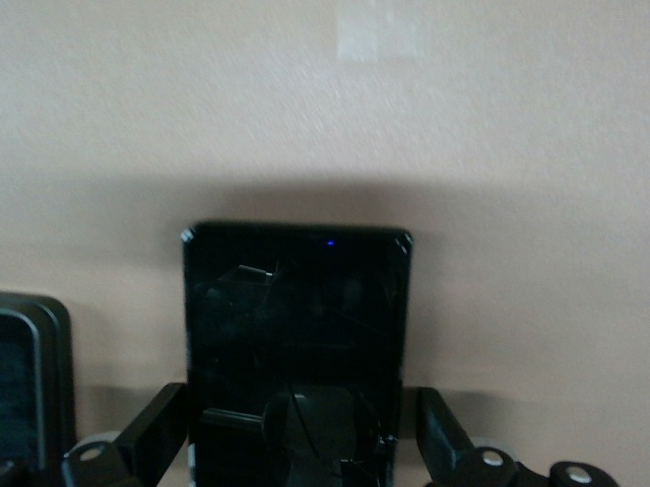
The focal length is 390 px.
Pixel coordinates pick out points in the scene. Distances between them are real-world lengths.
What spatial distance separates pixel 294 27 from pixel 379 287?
81 millimetres

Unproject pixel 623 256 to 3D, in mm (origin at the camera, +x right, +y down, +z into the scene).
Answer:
(96, 3, 126)

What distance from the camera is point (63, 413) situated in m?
0.14

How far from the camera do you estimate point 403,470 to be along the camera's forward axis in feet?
0.48

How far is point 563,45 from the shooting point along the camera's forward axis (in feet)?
0.37

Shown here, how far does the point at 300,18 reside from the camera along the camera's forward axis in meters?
0.11

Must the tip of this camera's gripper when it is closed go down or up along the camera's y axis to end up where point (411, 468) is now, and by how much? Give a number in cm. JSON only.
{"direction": "down", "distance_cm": 2.0}

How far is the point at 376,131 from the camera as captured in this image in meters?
0.12

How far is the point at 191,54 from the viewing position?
0.385 feet

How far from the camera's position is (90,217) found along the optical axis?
12.9 centimetres

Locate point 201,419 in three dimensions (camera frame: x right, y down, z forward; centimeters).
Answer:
(-4.2, 5.7, 12.9)

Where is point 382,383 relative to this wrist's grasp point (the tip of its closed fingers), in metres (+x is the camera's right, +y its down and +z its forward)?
(0.027, -0.020, -0.041)

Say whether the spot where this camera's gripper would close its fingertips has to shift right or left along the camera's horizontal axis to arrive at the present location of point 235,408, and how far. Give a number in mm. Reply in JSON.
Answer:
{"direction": "left", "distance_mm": 20}

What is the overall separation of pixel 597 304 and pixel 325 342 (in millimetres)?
92

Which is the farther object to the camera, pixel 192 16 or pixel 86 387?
pixel 86 387

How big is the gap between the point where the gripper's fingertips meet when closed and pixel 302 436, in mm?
37

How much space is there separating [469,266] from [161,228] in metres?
0.10

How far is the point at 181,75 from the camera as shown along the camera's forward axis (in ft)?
0.39

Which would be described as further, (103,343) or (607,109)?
(103,343)

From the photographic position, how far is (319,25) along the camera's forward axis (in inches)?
4.51

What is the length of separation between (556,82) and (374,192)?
62mm

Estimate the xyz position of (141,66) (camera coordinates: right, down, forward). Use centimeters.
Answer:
(-5.7, -5.5, 11.8)

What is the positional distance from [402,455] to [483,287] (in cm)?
6.9

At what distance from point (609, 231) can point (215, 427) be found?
143 millimetres
